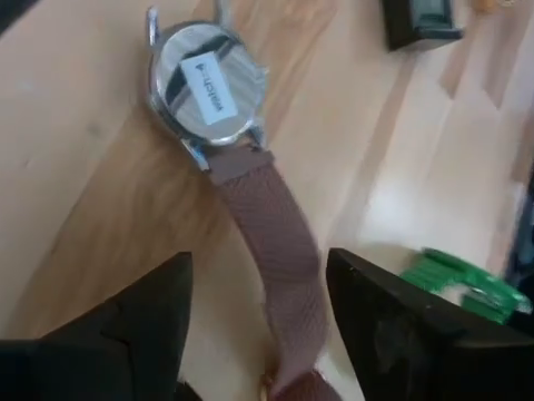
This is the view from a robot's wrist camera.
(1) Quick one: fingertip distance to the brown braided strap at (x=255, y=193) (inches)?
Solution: ~0.9 inches
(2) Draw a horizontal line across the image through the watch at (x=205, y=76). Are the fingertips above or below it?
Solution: Below
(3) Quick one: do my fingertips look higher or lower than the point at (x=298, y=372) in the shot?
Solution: Higher
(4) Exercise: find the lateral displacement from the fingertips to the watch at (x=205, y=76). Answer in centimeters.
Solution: Left 1.8 centimeters
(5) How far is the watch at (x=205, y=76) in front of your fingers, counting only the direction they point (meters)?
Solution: ~0.012 meters
